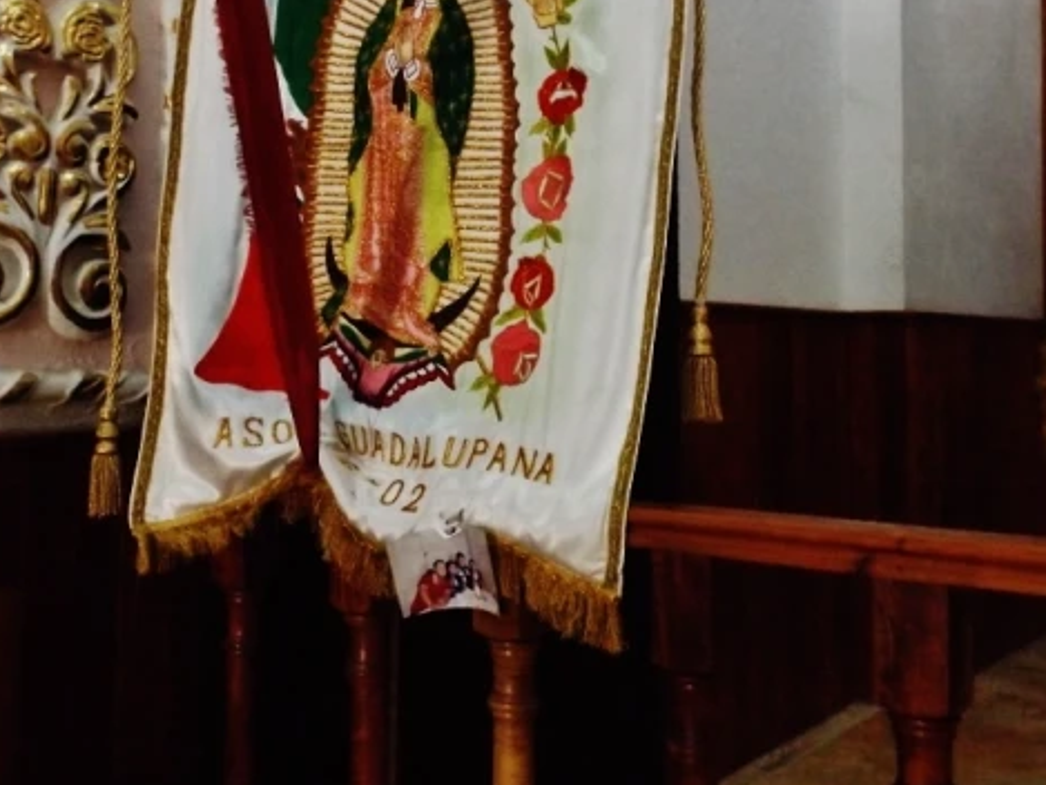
Estimate depth: the gold cord at pixel (117, 119). Measure in centimetres. Reply in plain English. 203 centimetres, roughly.
Give me the range from the camera to the gold fringe trim at pixel (373, 567). Measure in centimetres. Reply in plain English. About 197 centimetres from the camera.
how big is the gold fringe trim at pixel (373, 567) lengthwise
Measure in centimetres. Reply in plain English. That's around 52 centimetres.
